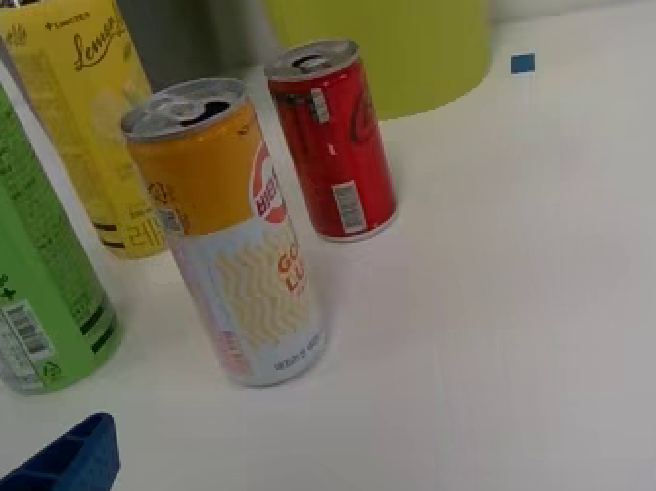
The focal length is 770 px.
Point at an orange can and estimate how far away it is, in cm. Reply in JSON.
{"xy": [232, 233], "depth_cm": 31.0}
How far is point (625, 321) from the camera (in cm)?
34.3
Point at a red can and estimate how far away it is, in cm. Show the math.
Position in the image: (335, 139)
Edge pixels: (306, 45), (364, 238)
Apparent size = sqrt((364 - 306)**2 + (238 - 45)**2) = 202 px
Physical size ~ 11.3 cm
Depth = focal length * physical size / apparent size = 770 * 11.3 / 202 = 43.1 cm
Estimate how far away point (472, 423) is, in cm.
31.2
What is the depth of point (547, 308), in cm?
36.1
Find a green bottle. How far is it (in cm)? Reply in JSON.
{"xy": [0, 233], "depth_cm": 33.8}
